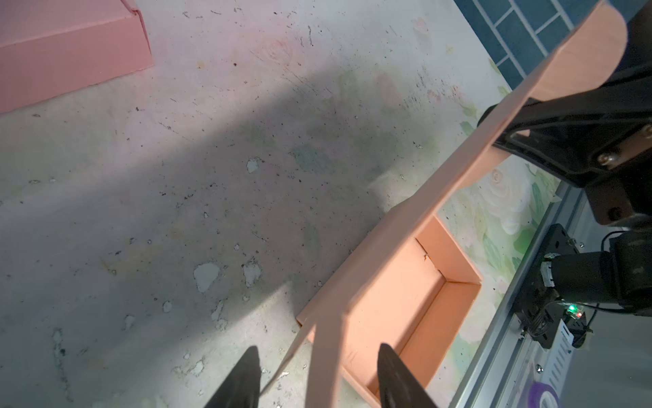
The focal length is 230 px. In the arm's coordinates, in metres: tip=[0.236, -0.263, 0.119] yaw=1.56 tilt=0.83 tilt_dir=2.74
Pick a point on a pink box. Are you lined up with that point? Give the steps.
Pink box: pixel (71, 44)
Going straight down, the gripper lands at: (264, 326)
Gap right in the image ≈ -0.147 m
Gap up in the image ≈ 0.178 m
Image right, in the arm's axes = (cos(yaw), sin(yaw)) = (cos(1.56), sin(1.56)) = (0.011, 1.000)
Image up, in the arm's axes = (-sin(yaw), cos(yaw)) = (-1.000, 0.011)
Move = gap right × image right + gap up × image up = -0.147 × (0.011, 1.000) + 0.178 × (-1.000, 0.011) = (-0.180, -0.145) m
Goal = tip + move = (0.236, -0.263) + (-0.180, -0.145) = (0.056, -0.408) m
Length of the move = √((-0.180)² + (-0.145)²) = 0.231 m
Lined up (within 0.02 m)? 0.231 ≥ 0.02, so no
